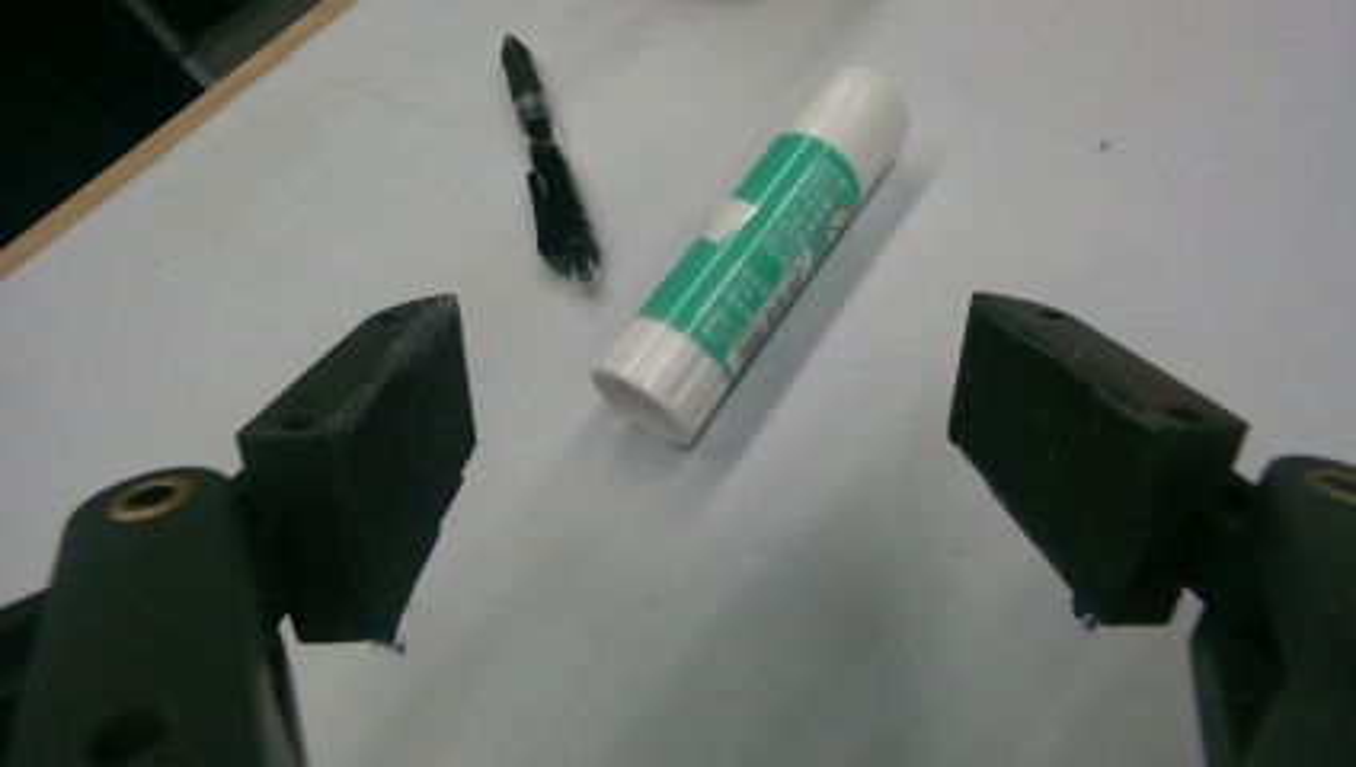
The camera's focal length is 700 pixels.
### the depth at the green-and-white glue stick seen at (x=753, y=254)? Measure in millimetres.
145

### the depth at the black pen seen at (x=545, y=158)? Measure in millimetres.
211

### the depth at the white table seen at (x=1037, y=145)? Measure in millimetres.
167

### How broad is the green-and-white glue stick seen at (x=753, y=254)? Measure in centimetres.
2.5

